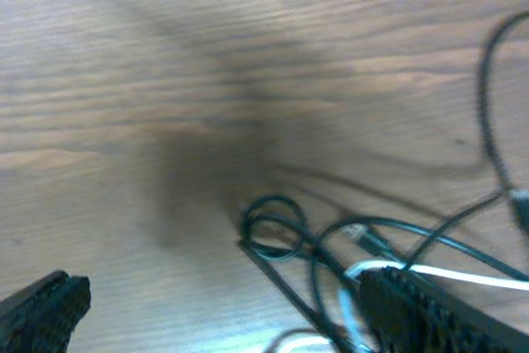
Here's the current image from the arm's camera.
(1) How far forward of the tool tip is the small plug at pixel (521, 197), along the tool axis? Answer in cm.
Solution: 11.9 cm.
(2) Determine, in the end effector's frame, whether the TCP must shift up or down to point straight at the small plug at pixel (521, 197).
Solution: It's down.
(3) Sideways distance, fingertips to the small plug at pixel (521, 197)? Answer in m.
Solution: About 0.206 m to the right, I think.
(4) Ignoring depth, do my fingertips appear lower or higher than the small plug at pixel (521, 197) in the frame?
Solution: In the frame, the fingertips appear lower than the small plug at pixel (521, 197).
